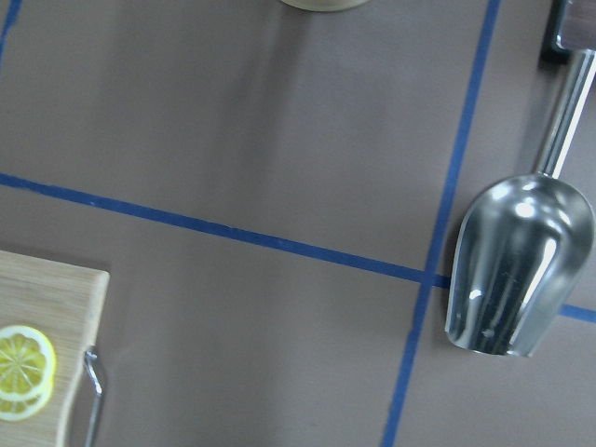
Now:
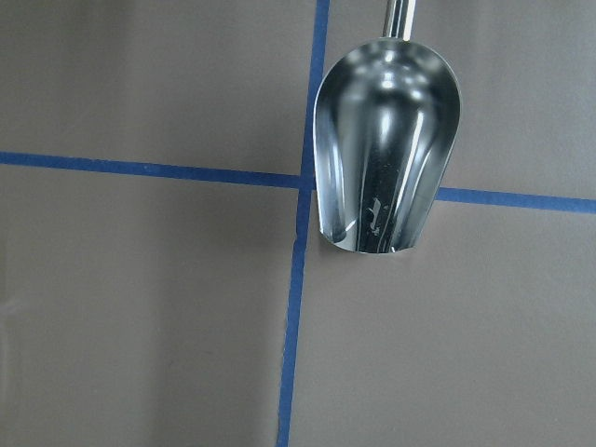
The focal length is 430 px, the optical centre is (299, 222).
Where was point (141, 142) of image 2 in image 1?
[279, 217]
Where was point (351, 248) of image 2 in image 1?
[465, 346]
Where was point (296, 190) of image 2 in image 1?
[418, 284]
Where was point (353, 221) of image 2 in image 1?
[473, 323]
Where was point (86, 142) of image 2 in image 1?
[226, 209]
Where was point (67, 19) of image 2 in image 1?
[225, 92]
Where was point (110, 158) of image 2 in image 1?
[247, 228]
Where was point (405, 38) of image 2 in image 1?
[554, 176]
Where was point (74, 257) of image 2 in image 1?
[197, 316]
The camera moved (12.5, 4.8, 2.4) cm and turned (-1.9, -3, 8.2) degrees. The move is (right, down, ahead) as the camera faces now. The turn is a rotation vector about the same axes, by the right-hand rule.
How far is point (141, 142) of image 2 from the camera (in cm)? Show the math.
Match in image 1: (279, 217)
Lens distortion: small
With the camera's turn undone = (279, 217) rotated by (1.9, 3, -8.2) degrees = (300, 204)
Shift in x = 300 - 141 = 159 px
Pixels from centre = 300 - 299 = 1 px
Depth = (focal length * move right - pixels from centre * move ahead) / shift = (430 * 12.5 - 1 * 2.4) / 159 = (5375 - 2.4) / 159 = 5372.6 / 159 = 33.8 cm
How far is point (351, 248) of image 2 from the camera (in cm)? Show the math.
Match in image 1: (465, 346)
Lens distortion: small
With the camera's turn undone = (465, 346) rotated by (1.9, 3, -8.2) degrees = (505, 307)
Shift in x = 505 - 351 = 154 px
Pixels from centre = 505 - 299 = 206 px
Depth = (focal length * move right - pixels from centre * move ahead) / shift = (430 * 12.5 - 206 * 2.4) / 154 = (5375 - 494.4) / 154 = 4880.6 / 154 = 31.7 cm
